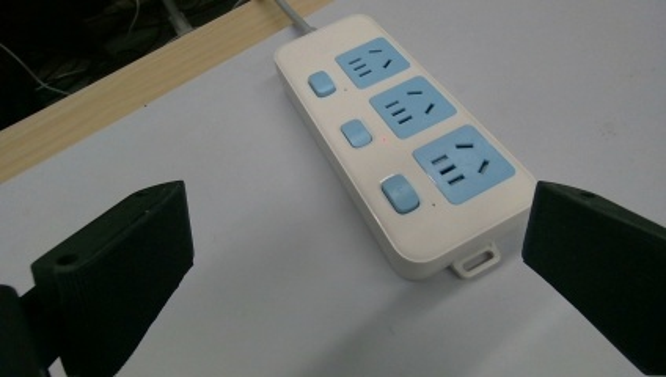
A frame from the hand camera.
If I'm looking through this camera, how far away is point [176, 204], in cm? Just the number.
8.3
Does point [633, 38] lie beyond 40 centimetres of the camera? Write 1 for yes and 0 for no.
0
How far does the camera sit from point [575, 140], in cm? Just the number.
18.8
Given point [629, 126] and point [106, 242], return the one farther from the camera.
point [629, 126]
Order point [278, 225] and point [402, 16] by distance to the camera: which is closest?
point [278, 225]
